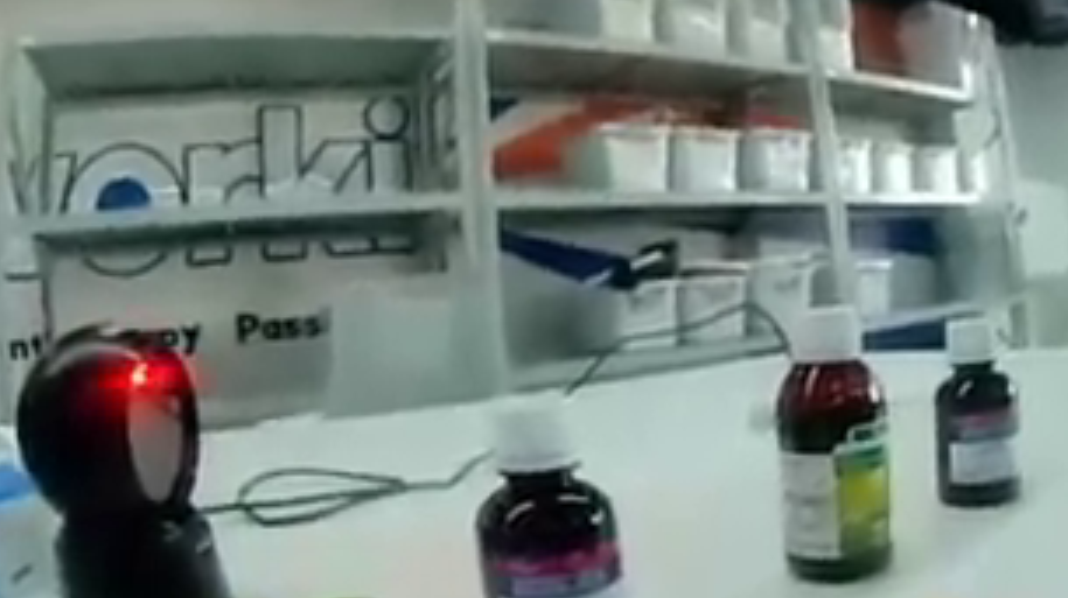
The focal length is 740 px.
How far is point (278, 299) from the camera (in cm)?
240.8
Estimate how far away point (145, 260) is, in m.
2.155
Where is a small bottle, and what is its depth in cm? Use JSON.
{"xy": [551, 568], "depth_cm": 22.0}
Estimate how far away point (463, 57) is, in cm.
217.6
